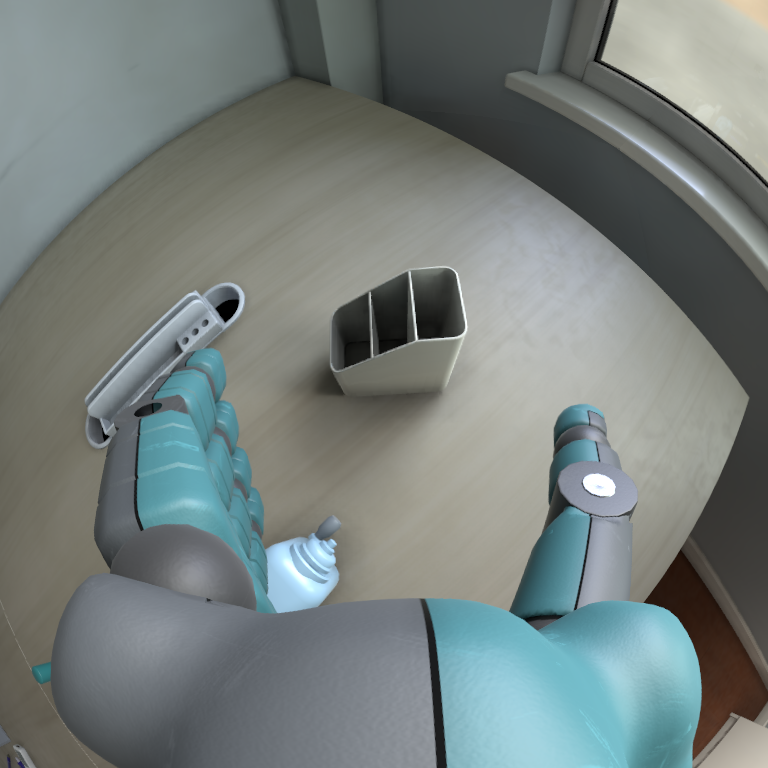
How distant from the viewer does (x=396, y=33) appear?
50.6 centimetres

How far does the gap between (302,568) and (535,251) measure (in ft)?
1.44

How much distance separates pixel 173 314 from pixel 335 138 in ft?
1.38

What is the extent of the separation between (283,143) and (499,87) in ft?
1.41

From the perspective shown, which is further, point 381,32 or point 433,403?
point 381,32

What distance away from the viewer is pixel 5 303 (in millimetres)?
474

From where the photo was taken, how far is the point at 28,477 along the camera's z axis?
1.094 ft

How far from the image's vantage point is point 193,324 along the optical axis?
14.52 inches

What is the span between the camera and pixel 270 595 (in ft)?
0.71

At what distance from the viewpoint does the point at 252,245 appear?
42.9cm

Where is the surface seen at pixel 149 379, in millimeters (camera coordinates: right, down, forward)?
(-293, -6, 369)

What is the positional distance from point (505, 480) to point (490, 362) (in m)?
0.12

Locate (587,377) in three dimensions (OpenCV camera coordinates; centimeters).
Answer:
(22.7, -0.7, 34.3)

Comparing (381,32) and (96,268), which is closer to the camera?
(96,268)

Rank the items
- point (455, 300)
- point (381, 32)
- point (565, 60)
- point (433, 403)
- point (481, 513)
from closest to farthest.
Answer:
point (455, 300) < point (481, 513) < point (433, 403) < point (565, 60) < point (381, 32)

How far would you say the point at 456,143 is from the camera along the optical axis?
0.49m

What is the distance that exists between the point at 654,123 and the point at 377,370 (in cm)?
65.0

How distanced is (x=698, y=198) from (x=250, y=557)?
0.63 m

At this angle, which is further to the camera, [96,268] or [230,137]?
[230,137]

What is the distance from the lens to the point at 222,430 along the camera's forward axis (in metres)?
0.15

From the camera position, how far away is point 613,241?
0.55 metres

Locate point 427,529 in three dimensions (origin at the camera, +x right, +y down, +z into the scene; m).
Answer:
(0.041, 0.136, 0.304)

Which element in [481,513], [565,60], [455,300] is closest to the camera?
[455,300]
